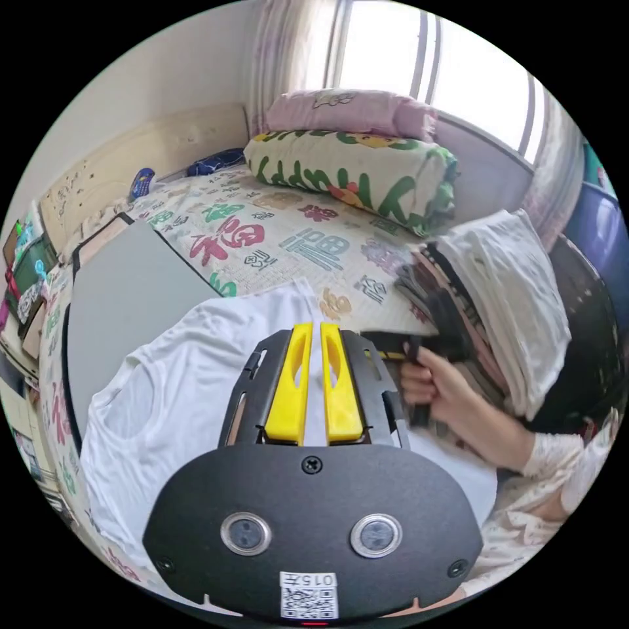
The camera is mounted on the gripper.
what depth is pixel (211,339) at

10.1 inches

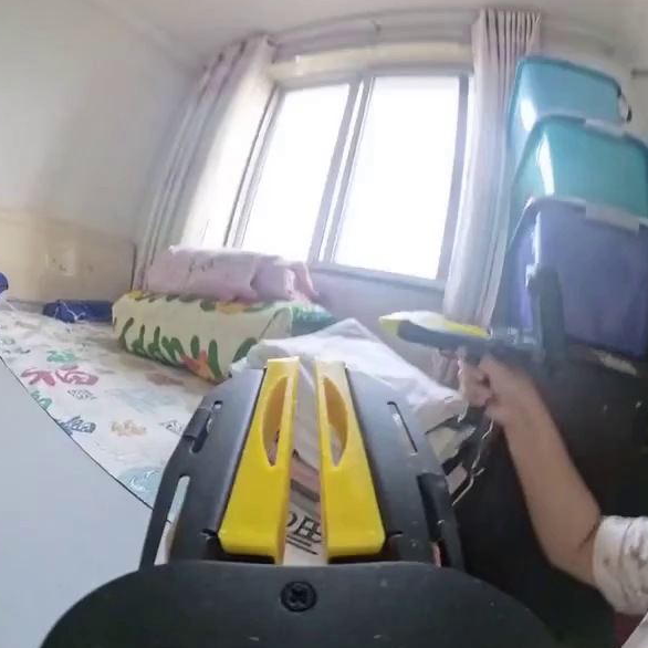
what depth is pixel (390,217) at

65.1 inches

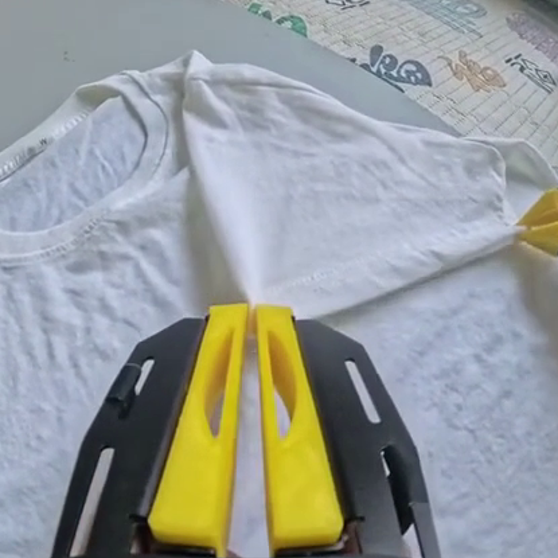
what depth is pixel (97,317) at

8.0 inches

